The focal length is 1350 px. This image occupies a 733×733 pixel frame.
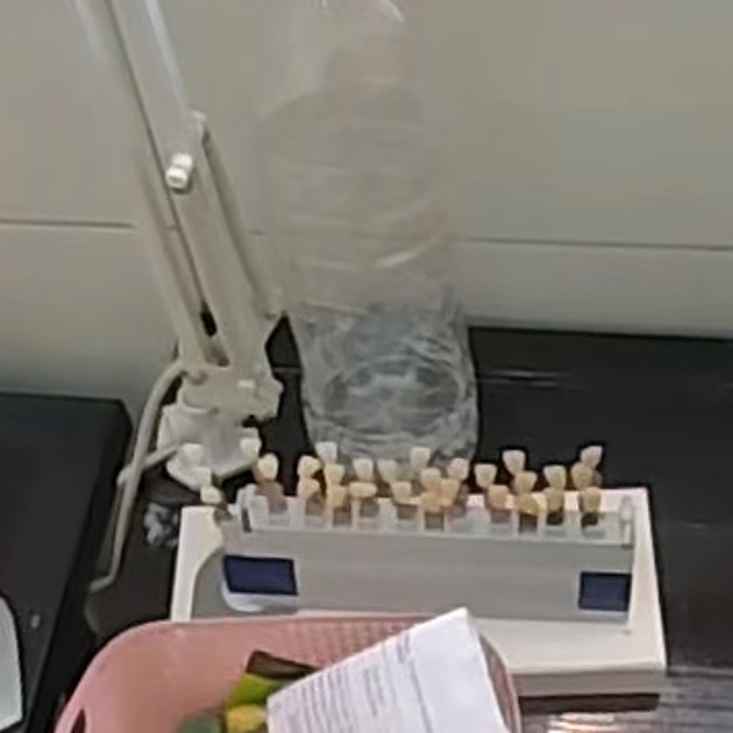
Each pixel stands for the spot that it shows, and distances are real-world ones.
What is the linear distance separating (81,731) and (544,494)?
0.678 ft

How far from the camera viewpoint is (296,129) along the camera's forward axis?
520 mm

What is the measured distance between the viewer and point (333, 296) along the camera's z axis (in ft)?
1.904

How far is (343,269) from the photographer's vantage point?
0.566 metres

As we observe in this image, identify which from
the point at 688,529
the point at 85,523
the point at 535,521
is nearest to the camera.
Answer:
the point at 535,521

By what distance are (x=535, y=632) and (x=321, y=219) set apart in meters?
0.202

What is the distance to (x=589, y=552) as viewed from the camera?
0.567 metres

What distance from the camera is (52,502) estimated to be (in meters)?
0.771

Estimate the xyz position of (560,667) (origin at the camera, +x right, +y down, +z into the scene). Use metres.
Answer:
(0.084, 0.130, 0.576)

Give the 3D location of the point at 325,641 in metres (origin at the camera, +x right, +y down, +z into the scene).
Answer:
(-0.017, 0.114, 0.560)

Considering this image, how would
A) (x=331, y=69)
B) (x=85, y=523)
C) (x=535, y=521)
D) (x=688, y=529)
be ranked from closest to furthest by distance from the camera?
(x=331, y=69) → (x=535, y=521) → (x=688, y=529) → (x=85, y=523)

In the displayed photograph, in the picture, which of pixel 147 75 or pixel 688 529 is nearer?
pixel 147 75

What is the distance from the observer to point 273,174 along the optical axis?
549 mm

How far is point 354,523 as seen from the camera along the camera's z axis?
1.890 ft

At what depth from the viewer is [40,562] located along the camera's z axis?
2.440 ft

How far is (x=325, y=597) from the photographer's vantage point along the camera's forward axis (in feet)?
1.964

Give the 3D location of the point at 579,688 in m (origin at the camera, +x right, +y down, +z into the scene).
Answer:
(0.092, 0.140, 0.578)

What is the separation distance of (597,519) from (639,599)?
5.3cm

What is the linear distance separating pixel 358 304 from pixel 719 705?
0.786ft

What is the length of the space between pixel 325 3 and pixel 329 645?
10.05 inches

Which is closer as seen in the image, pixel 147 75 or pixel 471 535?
pixel 147 75

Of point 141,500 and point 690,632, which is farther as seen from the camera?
point 141,500

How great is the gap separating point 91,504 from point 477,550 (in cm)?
28.1
